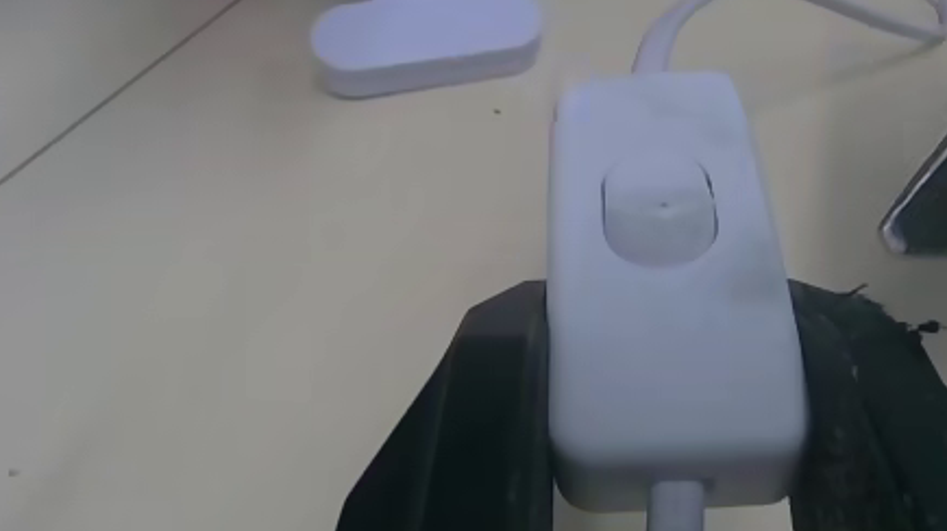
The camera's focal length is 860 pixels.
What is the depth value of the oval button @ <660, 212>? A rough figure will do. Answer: It's 9 cm away.
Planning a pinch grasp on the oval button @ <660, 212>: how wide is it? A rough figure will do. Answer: It's about 1 cm across.
